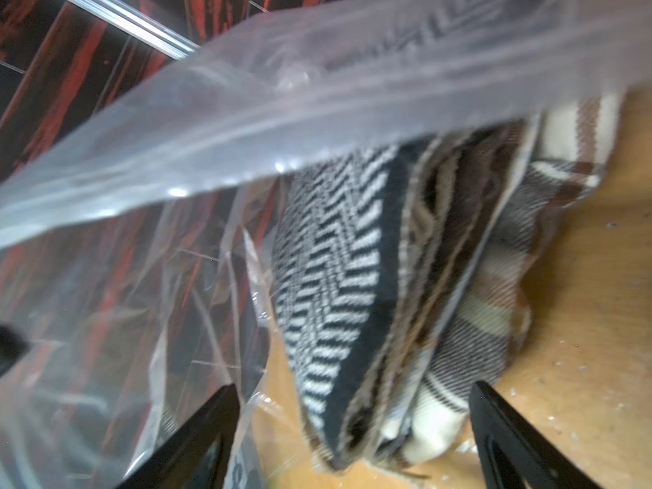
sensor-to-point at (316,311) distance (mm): 151
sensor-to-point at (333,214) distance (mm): 156
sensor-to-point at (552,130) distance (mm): 138
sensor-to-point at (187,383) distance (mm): 687
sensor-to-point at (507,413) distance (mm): 74
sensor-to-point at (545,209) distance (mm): 138
